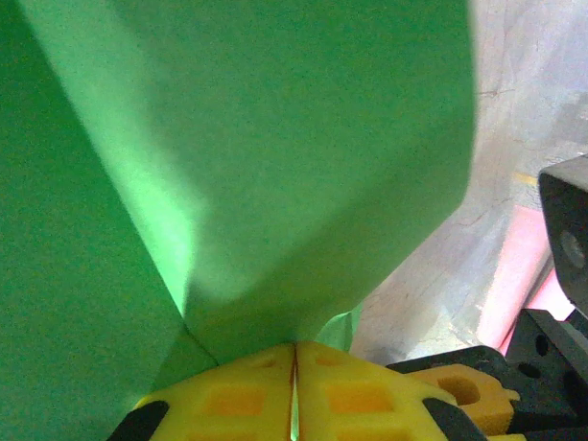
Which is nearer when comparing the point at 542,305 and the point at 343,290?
the point at 343,290

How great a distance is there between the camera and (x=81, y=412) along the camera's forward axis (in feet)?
0.188

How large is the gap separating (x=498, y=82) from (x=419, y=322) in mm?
94

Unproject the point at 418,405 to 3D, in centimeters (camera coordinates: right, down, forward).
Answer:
(2.0, 3.0, 6.2)

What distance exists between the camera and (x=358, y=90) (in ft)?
0.222

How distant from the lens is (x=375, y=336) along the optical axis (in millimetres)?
128

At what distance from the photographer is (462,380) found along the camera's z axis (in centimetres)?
10.9

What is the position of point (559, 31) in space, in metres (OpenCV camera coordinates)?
(0.085, -0.061, 0.120)

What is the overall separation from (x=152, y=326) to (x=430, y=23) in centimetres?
7.6

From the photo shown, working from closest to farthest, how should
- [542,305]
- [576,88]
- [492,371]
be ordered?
[492,371]
[576,88]
[542,305]

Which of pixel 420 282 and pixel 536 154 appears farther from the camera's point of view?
pixel 536 154

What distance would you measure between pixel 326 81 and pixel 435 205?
0.219 ft

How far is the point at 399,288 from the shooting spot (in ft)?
0.406

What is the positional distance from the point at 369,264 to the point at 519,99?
7.7cm

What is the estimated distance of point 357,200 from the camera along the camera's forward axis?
82mm

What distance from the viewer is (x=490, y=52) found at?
0.096m

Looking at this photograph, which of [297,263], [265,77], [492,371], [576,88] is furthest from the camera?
[576,88]

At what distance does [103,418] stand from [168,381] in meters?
0.012

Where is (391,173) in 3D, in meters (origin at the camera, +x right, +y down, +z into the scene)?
(0.023, -0.011, 0.088)

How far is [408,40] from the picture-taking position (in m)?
0.071

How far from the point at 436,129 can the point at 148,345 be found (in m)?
0.081

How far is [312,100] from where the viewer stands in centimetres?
6.2
